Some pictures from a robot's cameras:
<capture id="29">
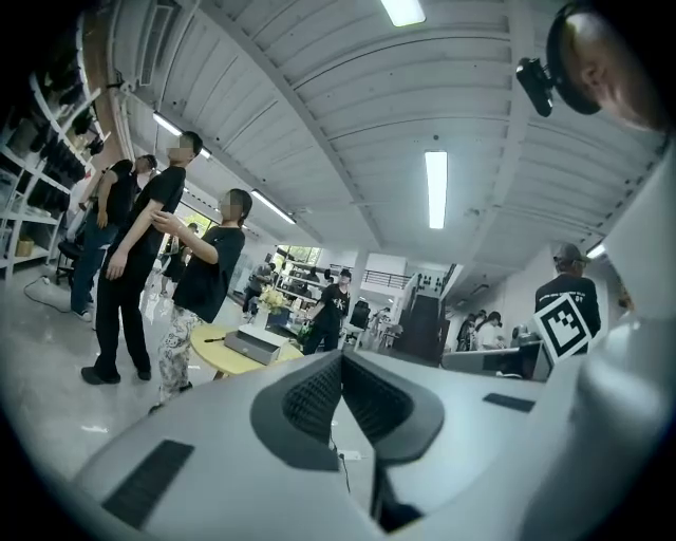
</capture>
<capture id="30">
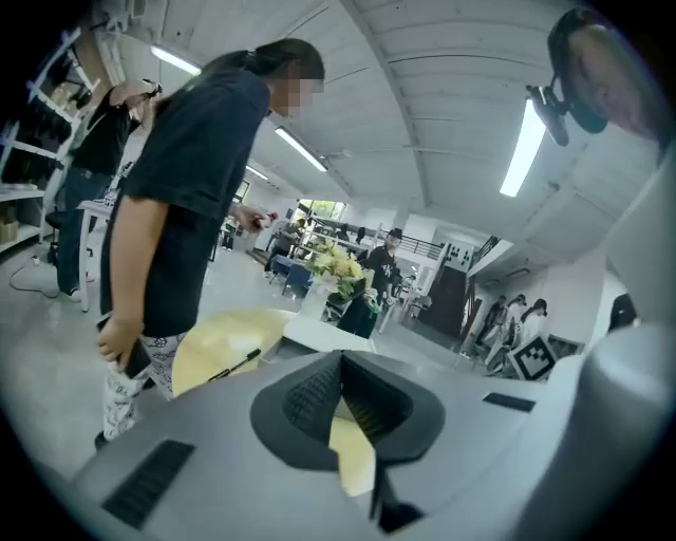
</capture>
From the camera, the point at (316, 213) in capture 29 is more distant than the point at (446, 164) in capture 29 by 248 cm.
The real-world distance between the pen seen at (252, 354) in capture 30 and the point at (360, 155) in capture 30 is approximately 318 cm.
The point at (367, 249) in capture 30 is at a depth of 297 cm.
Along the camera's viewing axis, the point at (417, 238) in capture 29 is 316 cm out.
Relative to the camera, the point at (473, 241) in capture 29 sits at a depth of 245 cm.
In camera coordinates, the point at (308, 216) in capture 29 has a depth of 375 cm.
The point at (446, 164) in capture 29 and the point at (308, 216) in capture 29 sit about 318 cm from each other.
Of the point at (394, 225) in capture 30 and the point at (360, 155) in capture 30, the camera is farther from the point at (394, 225) in capture 30.
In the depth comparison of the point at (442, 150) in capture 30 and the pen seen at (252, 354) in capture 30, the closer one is the pen seen at (252, 354) in capture 30.
